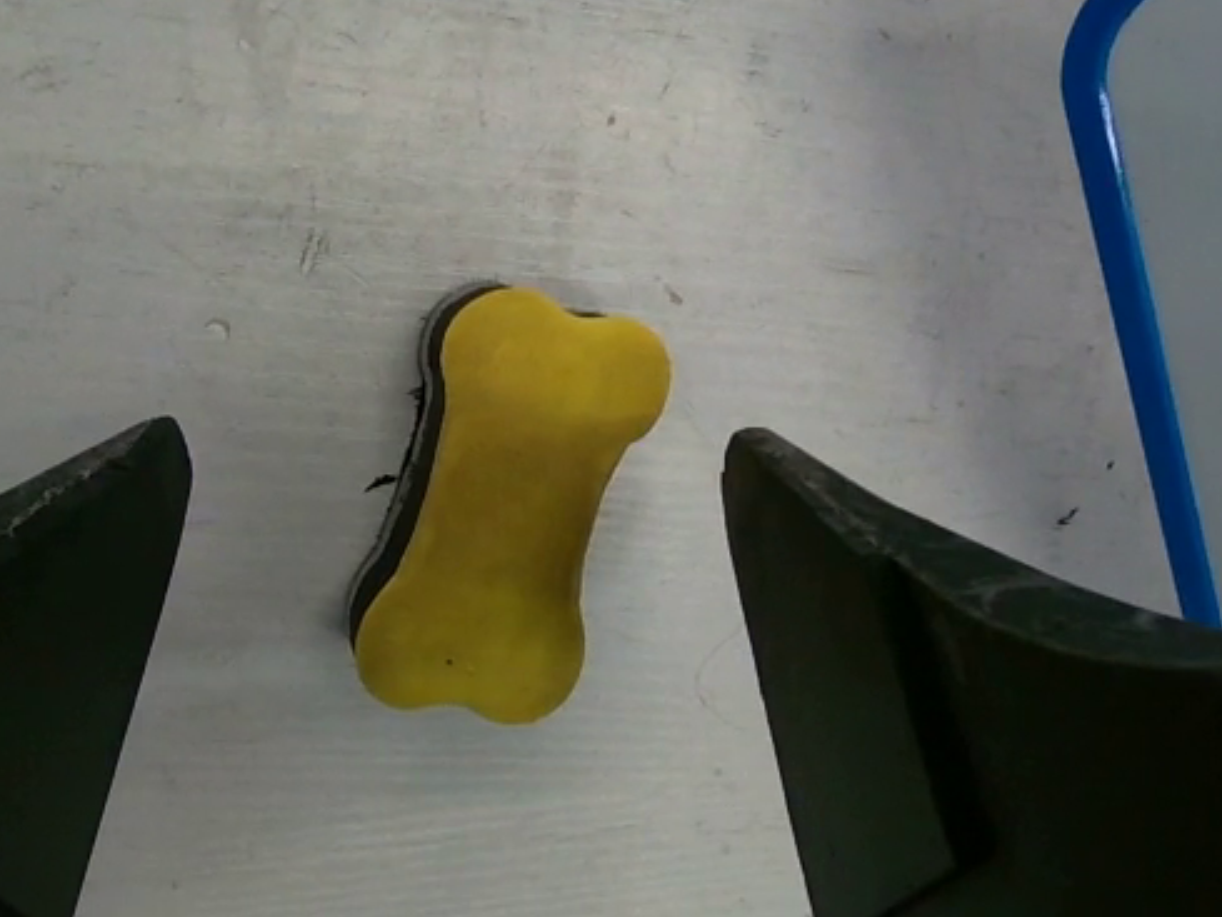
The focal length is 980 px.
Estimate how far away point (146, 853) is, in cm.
17.3
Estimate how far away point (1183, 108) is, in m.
0.203
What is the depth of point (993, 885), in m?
0.073
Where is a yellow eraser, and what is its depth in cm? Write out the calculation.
Pixel: (541, 391)
Opposite edges: (449, 704), (560, 309)
Size in pixels = sqrt((560 - 449)^2 + (704 - 309)^2) = 410 px
Physical size ≈ 6.8 cm
Depth = focal length * physical size / size in pixels = 980 * 6.8 / 410 = 16.3 cm
